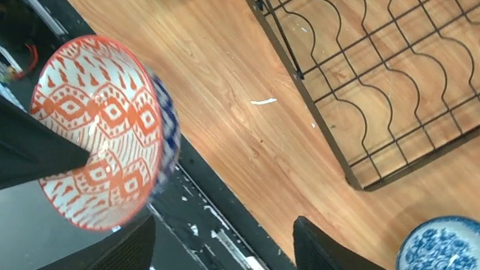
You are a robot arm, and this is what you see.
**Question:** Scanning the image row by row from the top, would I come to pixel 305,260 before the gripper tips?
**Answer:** No

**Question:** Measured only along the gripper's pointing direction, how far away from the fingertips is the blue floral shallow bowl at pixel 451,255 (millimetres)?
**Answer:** 121 mm

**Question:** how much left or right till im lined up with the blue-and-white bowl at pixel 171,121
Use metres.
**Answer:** 0.034 m to the left

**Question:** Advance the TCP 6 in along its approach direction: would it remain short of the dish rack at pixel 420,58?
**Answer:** Yes

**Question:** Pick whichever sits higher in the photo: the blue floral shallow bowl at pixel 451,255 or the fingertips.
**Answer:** The fingertips

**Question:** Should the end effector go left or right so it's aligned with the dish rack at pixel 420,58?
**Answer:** Right

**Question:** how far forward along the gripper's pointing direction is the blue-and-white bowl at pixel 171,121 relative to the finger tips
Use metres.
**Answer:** 0.081 m

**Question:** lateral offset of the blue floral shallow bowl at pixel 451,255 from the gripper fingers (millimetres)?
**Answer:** 267 mm to the right

